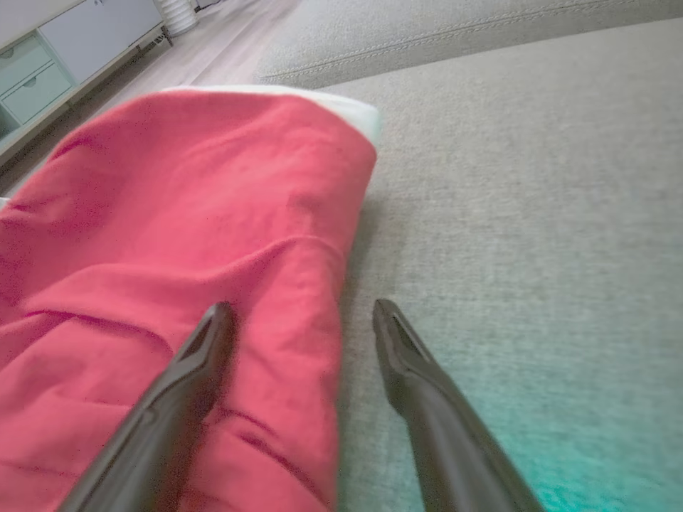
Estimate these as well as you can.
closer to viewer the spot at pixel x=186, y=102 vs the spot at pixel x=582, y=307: the spot at pixel x=582, y=307
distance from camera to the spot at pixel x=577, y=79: 7.0 inches
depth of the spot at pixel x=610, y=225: 4.4 inches
